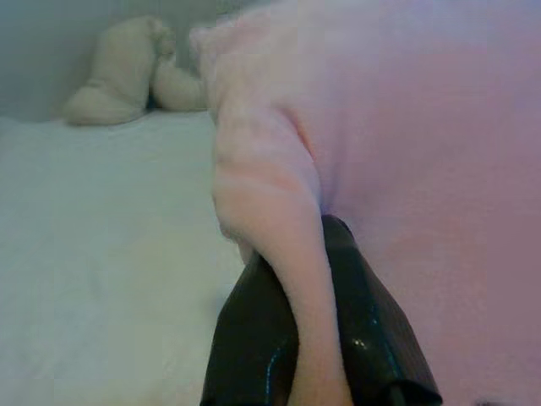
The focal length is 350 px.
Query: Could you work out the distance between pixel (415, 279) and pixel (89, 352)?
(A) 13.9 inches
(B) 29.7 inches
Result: A
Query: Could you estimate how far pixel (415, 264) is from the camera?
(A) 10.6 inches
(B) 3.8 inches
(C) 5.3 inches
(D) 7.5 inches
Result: B
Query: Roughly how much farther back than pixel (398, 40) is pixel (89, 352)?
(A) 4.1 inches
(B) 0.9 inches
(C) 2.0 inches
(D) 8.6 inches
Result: D
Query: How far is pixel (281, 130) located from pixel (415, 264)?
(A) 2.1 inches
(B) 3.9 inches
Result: A
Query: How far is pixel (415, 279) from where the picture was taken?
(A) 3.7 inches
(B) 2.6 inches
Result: A
